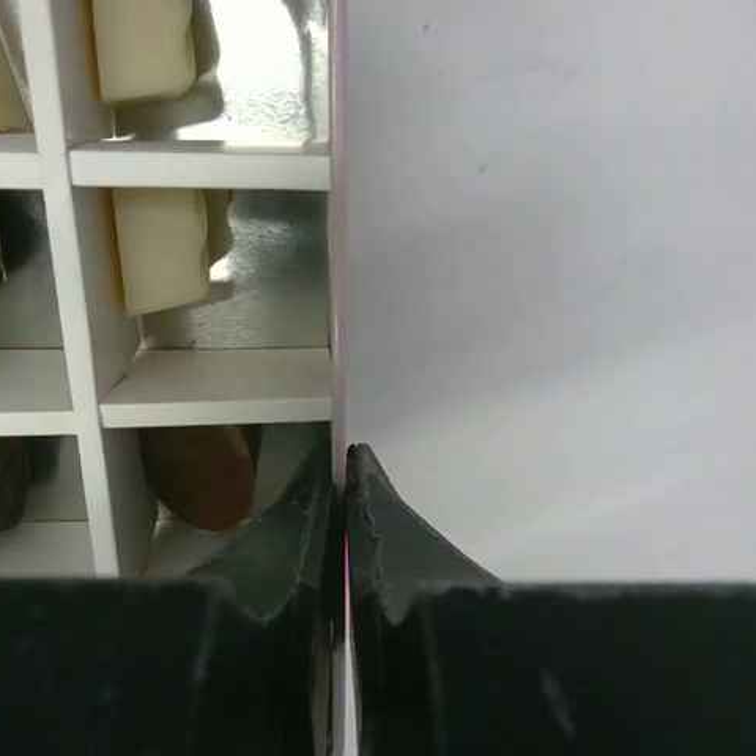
Lining my fingers up with the dark brown chocolate @ 199,460 takes a sideways move of 31 millimeters to the left.
